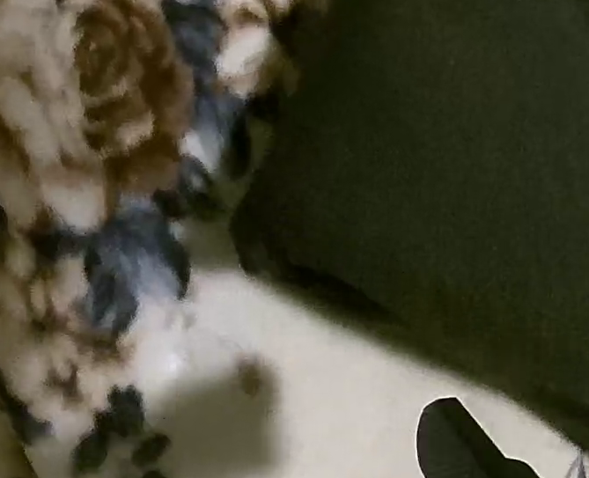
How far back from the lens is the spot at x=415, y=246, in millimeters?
167 millimeters
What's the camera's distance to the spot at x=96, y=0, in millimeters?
169 millimeters
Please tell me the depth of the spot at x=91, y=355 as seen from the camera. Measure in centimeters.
15.2 centimeters
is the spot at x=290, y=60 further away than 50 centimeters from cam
no
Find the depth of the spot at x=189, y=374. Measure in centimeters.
16.2 centimeters
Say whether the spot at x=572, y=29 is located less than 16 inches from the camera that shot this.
yes
